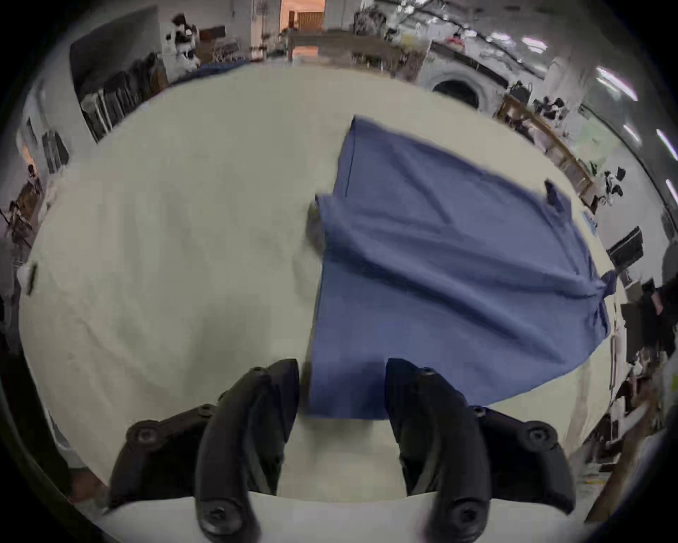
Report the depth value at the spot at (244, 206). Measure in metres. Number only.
0.153
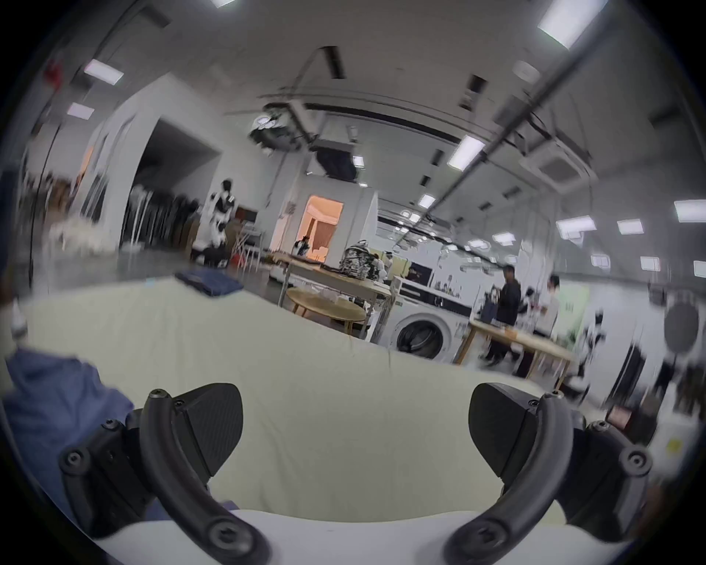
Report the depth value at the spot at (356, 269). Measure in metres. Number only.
1.681
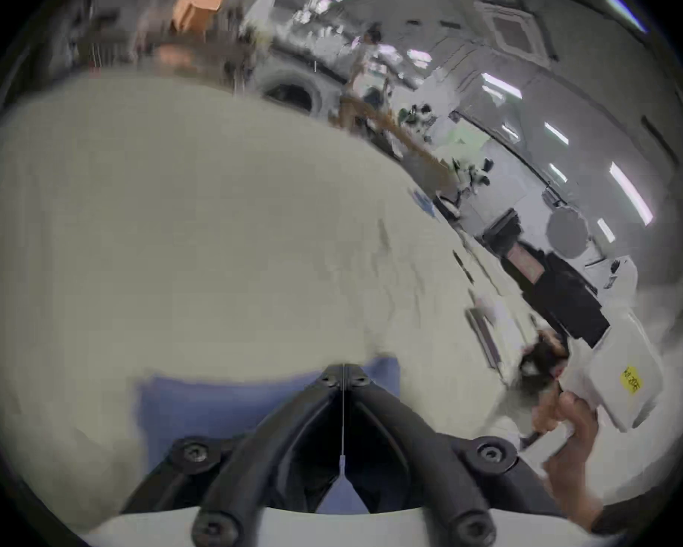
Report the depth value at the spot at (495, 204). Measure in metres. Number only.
3.971
